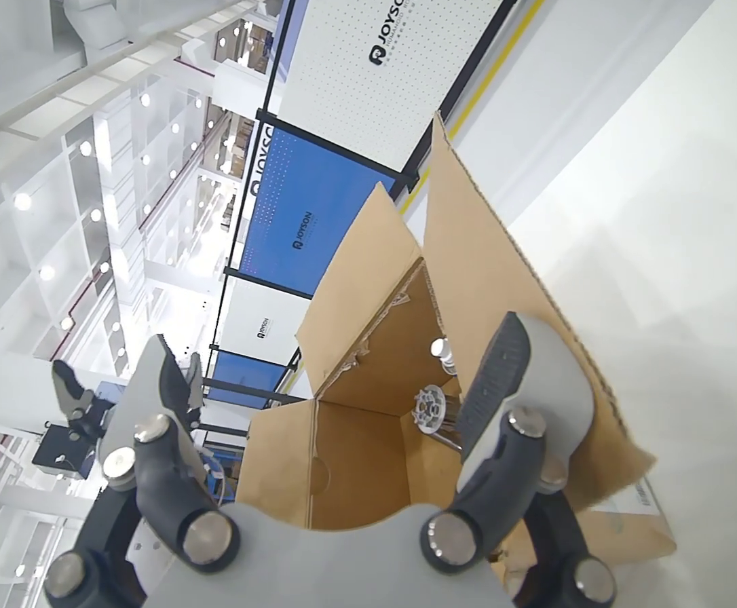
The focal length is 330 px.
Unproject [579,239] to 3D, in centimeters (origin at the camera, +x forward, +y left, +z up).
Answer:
(34.5, -21.7, 6.4)

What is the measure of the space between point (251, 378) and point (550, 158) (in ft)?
11.693

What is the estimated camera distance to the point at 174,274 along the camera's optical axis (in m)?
5.438

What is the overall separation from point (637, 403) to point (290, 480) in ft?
1.300

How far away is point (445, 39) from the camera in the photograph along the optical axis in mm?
1792

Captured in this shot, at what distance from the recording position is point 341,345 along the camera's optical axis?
16.80 inches

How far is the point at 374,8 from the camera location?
5.512 feet

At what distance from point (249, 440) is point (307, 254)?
7.837 ft

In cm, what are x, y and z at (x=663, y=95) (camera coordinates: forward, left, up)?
(29.3, -27.3, 19.2)

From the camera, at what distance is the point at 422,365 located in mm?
430

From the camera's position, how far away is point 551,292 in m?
0.361

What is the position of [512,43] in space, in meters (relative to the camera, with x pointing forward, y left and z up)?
(1.695, -0.767, 1.375)

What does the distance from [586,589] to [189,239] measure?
672.7cm

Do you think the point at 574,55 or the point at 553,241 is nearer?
the point at 553,241

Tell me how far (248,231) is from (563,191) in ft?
8.487

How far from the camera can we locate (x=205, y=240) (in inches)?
229.52

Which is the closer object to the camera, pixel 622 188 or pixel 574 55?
pixel 622 188

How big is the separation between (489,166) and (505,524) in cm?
178.5

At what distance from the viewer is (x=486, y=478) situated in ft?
0.228

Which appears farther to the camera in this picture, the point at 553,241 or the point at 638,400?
the point at 553,241

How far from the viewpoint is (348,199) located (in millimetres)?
2450

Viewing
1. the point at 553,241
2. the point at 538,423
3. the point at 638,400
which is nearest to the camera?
the point at 538,423

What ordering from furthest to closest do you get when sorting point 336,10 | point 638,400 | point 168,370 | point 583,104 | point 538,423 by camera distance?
1. point 336,10
2. point 583,104
3. point 638,400
4. point 168,370
5. point 538,423
